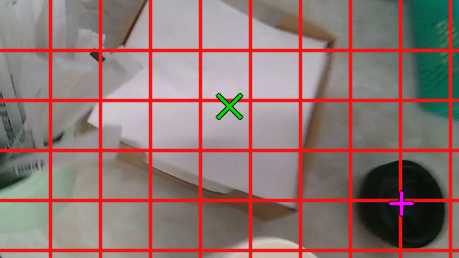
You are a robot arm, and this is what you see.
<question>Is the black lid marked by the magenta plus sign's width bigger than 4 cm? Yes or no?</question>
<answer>yes</answer>
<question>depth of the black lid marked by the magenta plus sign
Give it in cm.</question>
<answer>41.2 cm from the camera.</answer>
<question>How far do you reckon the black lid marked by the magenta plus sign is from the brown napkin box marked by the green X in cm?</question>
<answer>21.5 cm</answer>
